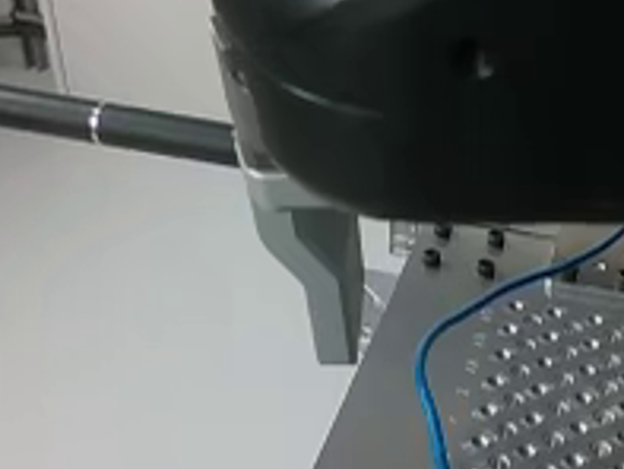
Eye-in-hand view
Q1. how far the point at (245,296) from the point at (489,454)
(in cm) Roughly is fine. Just the number.
A1. 129

Q2. Is the point at (68,169) further back in the scene than the point at (365,419)?
A2. Yes

Q3. Depth of the point at (172,96) from the viewer, in cm? Roughly is fine. Just the number.
A3. 200

Q4. Please estimate how far the point at (14,372) lies from the point at (175,359). (in cm) Roughly is fine. Just the number.
A4. 23

Q5. Could you check if the point at (175,359) is closer to the camera than 400 centimeters?
A5. Yes

Q6. From where this photo was taken, how far away is the point at (14,372), in cm? Roughly is fine. Just the number.
A6. 152

